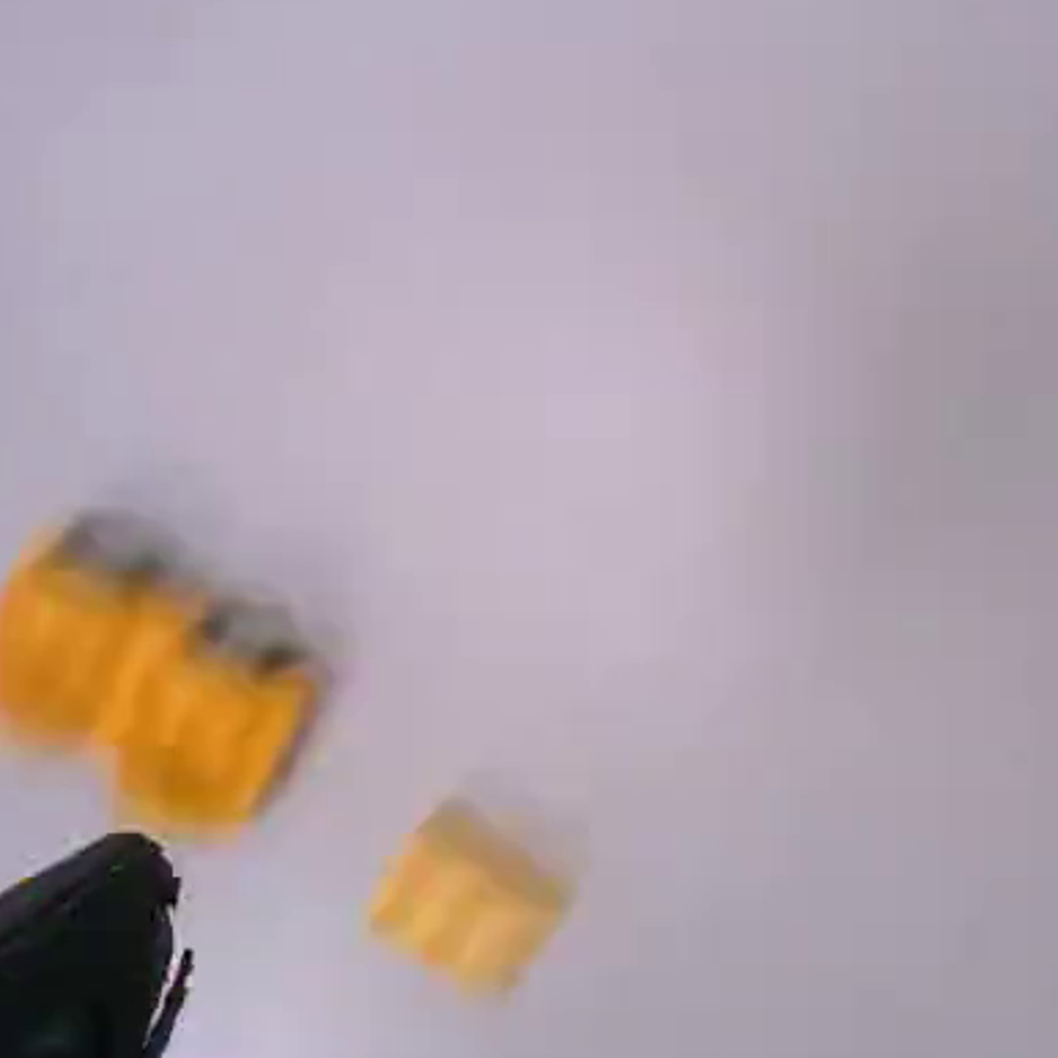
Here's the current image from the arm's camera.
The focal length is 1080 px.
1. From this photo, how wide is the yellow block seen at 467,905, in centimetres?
roughly 4.9 centimetres
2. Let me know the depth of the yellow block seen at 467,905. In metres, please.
roughly 0.319 metres
